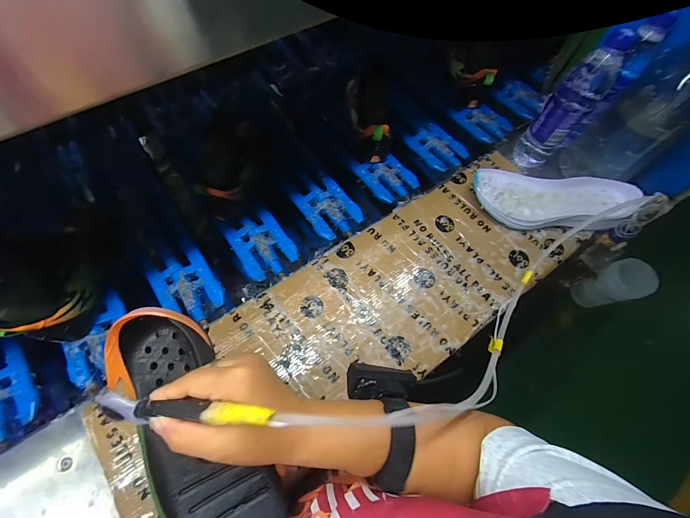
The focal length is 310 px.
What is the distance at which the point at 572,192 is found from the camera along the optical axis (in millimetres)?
548

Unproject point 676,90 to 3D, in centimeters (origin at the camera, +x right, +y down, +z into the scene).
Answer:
(46.9, -23.8, 43.2)

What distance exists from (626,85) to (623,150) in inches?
4.16

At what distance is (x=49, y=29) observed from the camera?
0.44 meters

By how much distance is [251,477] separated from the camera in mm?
277

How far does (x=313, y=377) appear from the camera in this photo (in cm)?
42.4

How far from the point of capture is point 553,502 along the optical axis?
186mm

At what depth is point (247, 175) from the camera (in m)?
0.55

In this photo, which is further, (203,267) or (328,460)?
(203,267)

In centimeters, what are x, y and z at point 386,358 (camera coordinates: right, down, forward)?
(5.9, 14.3, 43.9)

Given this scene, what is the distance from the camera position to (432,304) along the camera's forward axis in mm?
470

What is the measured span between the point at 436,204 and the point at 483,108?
1.156 feet

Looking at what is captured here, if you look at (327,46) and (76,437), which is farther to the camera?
(327,46)

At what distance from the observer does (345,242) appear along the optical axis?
0.51 metres

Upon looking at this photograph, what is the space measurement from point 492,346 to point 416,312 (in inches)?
5.17

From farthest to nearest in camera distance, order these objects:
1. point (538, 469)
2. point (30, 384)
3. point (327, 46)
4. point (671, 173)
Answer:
point (327, 46), point (671, 173), point (30, 384), point (538, 469)

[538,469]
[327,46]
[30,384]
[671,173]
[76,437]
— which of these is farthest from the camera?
[327,46]

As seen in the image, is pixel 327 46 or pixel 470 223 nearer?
pixel 470 223

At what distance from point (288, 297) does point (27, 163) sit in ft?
1.93

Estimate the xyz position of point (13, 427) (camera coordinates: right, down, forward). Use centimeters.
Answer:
(-45.8, 23.2, 42.2)

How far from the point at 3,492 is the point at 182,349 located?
318 mm

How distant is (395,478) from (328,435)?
0.07 m

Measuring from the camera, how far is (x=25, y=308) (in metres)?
0.38
